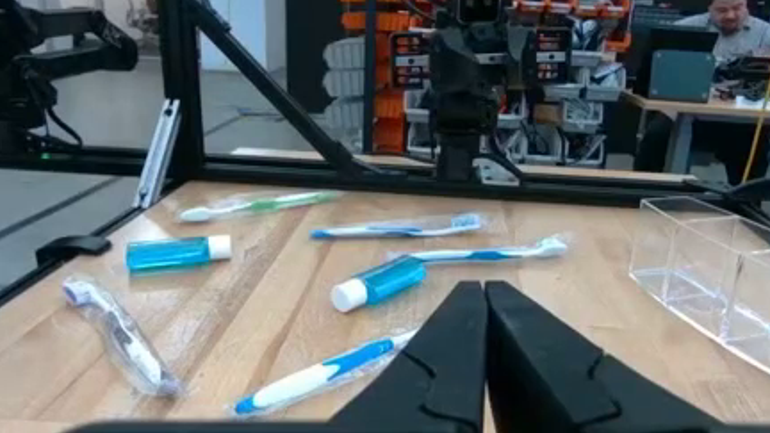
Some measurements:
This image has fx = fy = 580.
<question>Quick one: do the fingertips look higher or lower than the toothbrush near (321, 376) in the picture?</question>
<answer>Higher</answer>
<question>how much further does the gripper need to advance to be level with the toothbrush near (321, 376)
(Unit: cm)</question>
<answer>21.5 centimetres</answer>
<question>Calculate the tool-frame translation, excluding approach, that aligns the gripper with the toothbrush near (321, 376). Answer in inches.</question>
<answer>Left 3.1 inches; down 7.1 inches</answer>
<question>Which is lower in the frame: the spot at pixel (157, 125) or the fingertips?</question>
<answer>The fingertips</answer>
